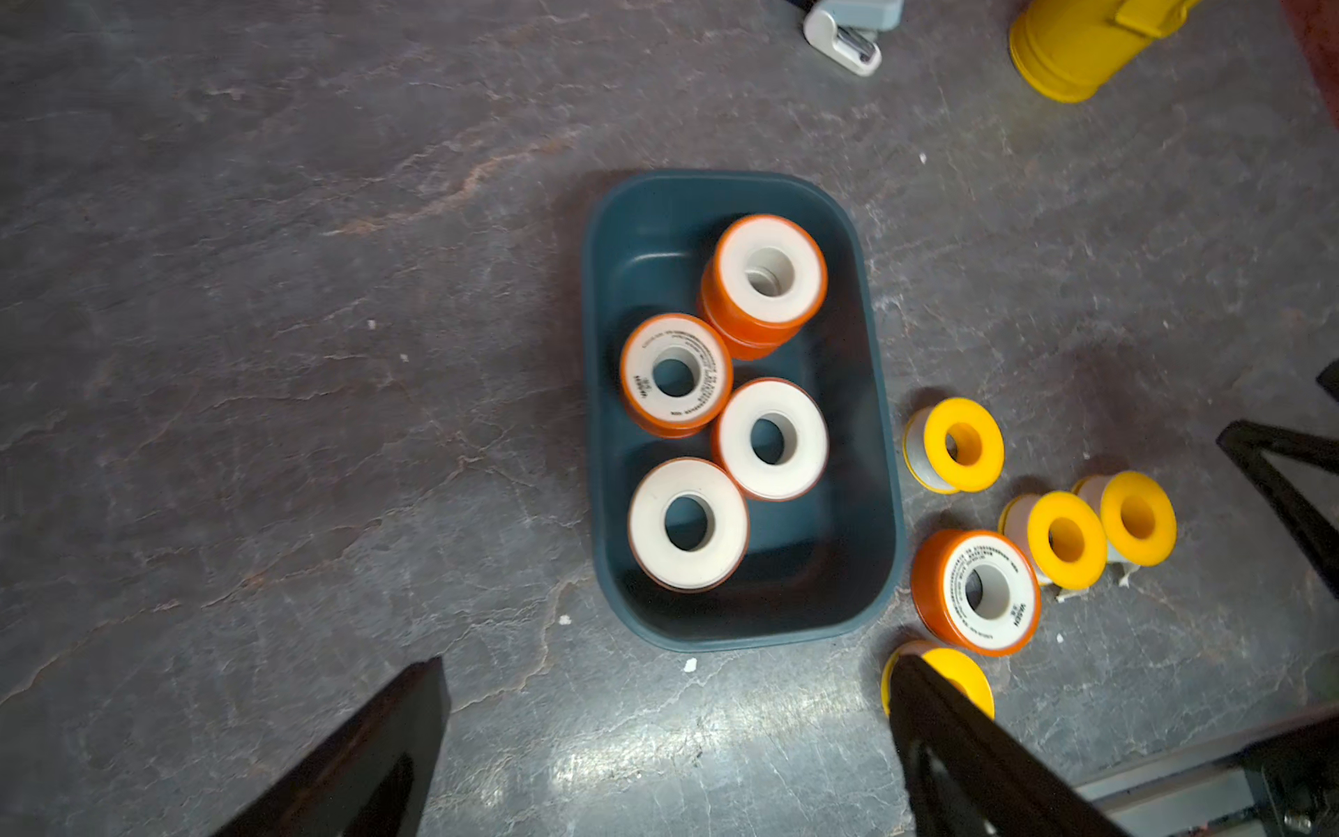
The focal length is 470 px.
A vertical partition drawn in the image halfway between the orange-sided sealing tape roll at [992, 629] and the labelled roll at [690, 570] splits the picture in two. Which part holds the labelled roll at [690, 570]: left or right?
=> left
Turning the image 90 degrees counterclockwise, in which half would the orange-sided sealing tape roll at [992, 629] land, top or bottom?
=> top
